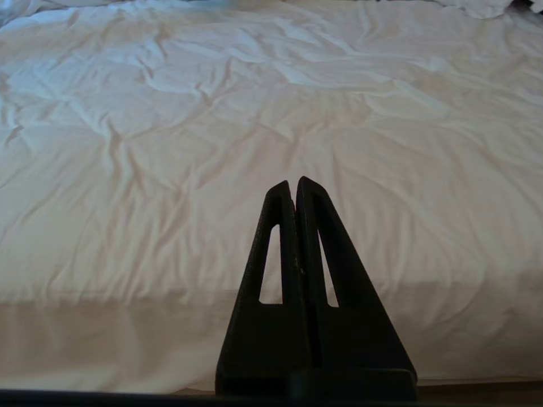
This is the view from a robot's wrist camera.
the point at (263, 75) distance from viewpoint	31.0 inches.
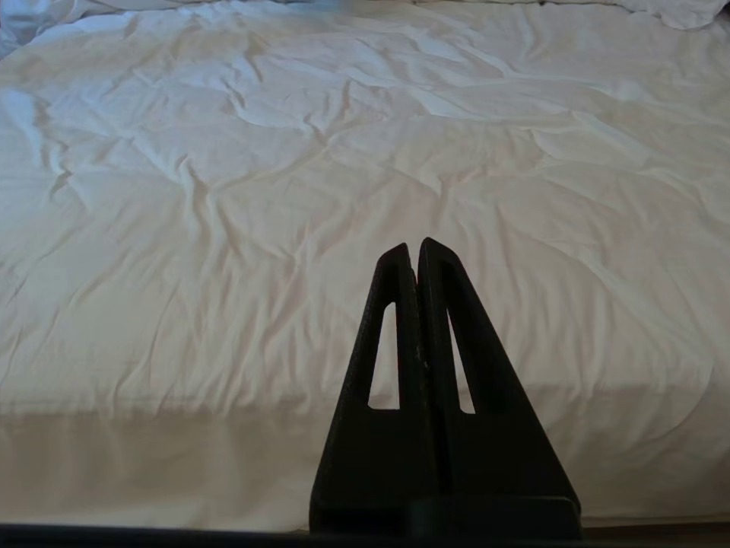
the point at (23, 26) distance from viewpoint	45.3 inches.
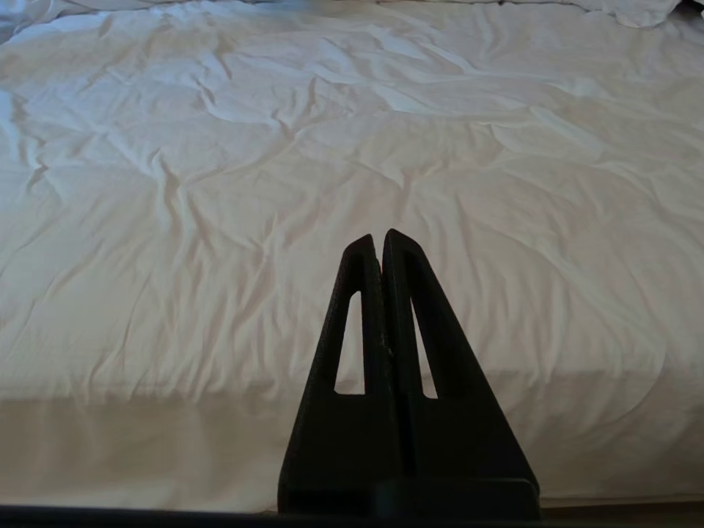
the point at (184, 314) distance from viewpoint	18.0 inches.
